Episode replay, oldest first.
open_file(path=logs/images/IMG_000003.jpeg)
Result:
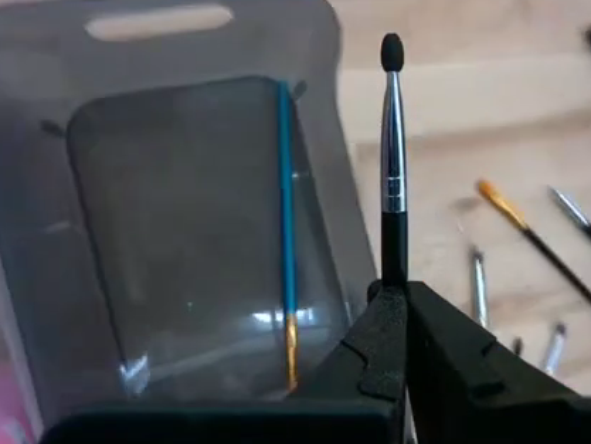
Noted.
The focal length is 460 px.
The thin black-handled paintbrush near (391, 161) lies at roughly 0.104 metres from the camera.
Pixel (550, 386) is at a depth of 0.057 metres.
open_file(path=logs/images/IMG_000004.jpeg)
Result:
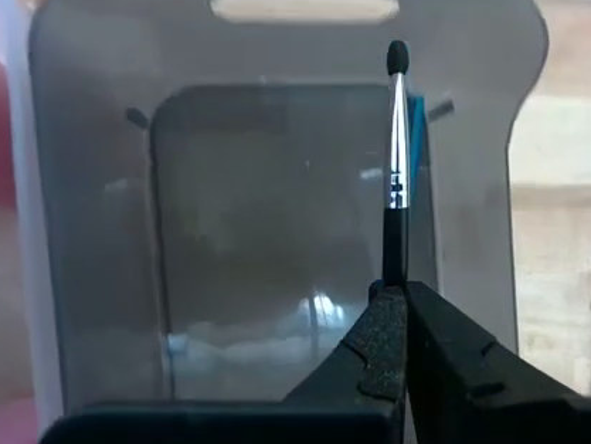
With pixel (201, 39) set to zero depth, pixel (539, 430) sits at -0.159 metres.
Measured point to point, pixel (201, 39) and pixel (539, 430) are 0.194 metres apart.
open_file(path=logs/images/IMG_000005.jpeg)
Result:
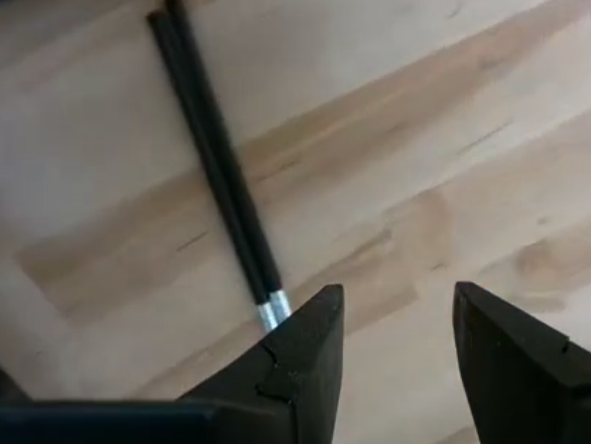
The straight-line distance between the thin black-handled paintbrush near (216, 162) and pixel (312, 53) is 0.050 metres.
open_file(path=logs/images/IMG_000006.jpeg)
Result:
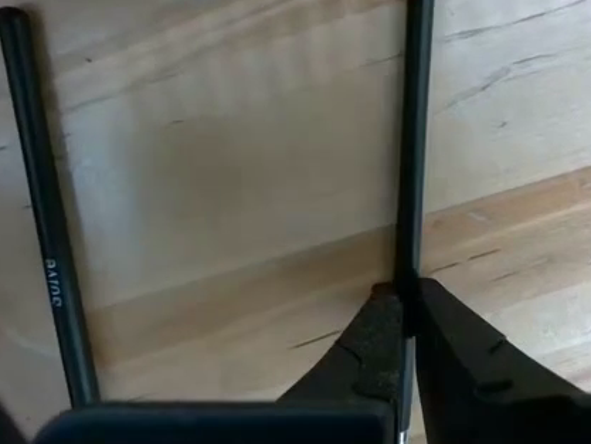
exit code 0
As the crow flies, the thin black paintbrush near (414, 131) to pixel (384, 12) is 0.023 metres.
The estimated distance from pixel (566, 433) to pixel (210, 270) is 0.084 metres.
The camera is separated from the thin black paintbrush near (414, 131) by 0.090 metres.
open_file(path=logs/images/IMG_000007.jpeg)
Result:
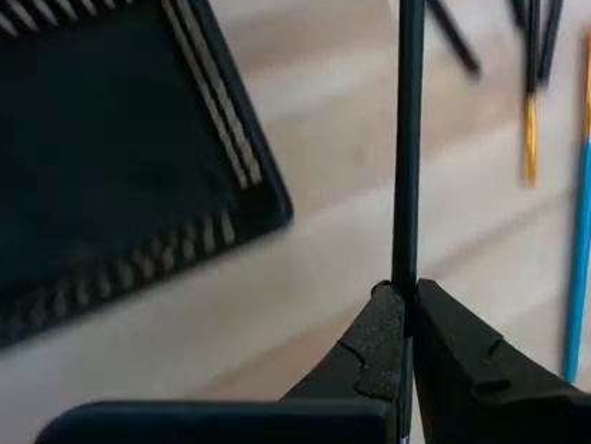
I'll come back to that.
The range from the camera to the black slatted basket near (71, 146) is 0.189 metres.
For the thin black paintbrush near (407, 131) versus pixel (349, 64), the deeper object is pixel (349, 64).
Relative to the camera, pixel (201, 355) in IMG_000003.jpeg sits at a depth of 0.256 metres.
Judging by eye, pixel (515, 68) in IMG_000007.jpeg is 0.208 metres from the camera.
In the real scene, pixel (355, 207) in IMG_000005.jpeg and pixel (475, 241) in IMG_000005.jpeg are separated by 0.054 metres, point to point.
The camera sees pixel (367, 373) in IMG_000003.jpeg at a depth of 0.064 metres.
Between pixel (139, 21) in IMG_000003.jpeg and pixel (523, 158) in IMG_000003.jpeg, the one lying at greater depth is pixel (523, 158) in IMG_000003.jpeg.
